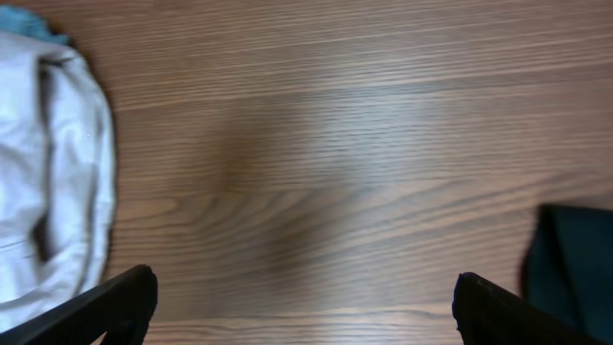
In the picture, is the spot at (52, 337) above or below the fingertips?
In the picture, the spot at (52, 337) is below the fingertips.
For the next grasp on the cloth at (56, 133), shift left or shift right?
Left for the cloth at (56, 133).
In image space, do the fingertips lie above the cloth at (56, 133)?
No.
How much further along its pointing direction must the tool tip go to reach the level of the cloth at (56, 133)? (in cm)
Roughly 17.3 cm ahead of the tips.
